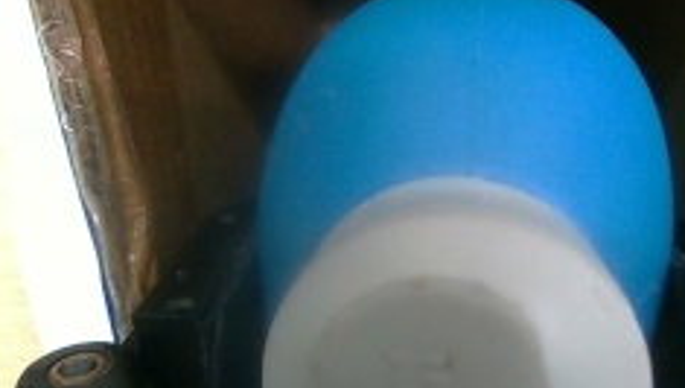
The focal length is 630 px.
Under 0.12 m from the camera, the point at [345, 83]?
yes
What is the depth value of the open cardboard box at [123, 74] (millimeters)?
82 mm from the camera.
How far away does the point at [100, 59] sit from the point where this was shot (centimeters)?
The camera is 7.7 cm from the point at [100, 59].
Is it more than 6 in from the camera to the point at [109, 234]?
no
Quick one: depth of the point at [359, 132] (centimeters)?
I'd estimate 7.4 cm.
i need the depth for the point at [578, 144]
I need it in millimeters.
Depth: 71 mm.
